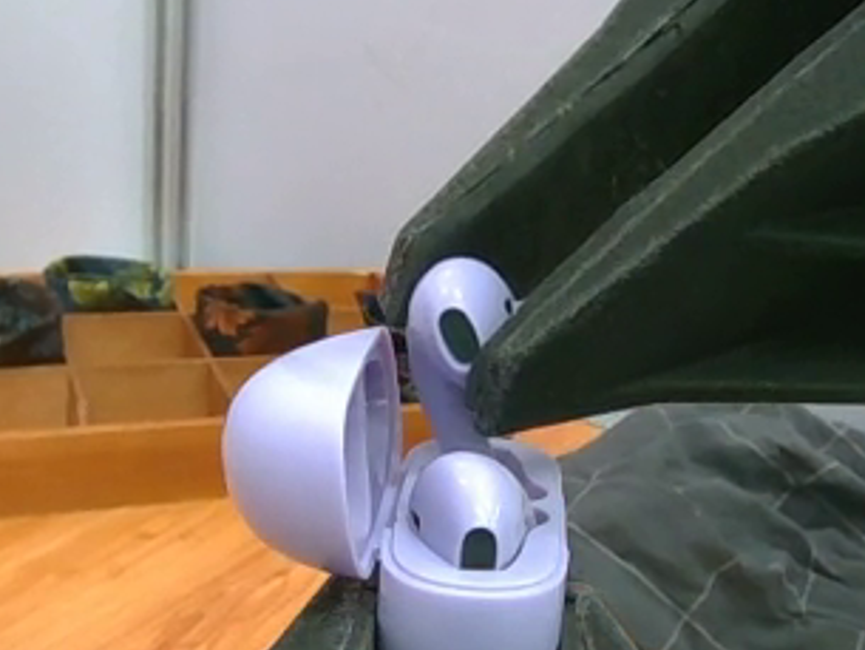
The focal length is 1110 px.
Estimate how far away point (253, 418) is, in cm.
11.7
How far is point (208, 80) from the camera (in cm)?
93.1
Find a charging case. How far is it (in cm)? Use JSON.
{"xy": [313, 447], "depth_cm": 11.4}
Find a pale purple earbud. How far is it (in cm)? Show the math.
Pixel: (469, 506)
Edges: (427, 466), (515, 554)
Size in pixels = √((515 − 427)² + (554 − 466)²) = 124 px
True size ≈ 1.4 cm
Depth = focal length × true size / size in pixels = 1110 × 1.4 / 124 = 12.5 cm
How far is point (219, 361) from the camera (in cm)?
69.6
